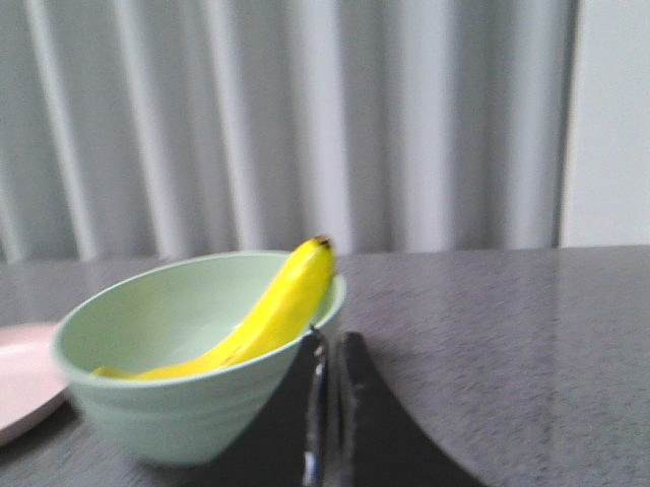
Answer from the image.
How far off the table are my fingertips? roughly 0.170 m
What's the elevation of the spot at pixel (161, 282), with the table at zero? roughly 0.084 m
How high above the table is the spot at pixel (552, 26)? roughly 0.265 m
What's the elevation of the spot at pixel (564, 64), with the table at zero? roughly 0.222 m
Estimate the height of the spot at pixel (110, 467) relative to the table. roughly 0.000 m
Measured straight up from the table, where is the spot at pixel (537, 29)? roughly 0.265 m
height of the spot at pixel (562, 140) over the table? roughly 0.133 m
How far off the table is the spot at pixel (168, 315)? roughly 0.057 m
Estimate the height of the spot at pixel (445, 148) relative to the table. roughly 0.136 m
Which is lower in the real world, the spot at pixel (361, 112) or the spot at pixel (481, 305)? the spot at pixel (481, 305)
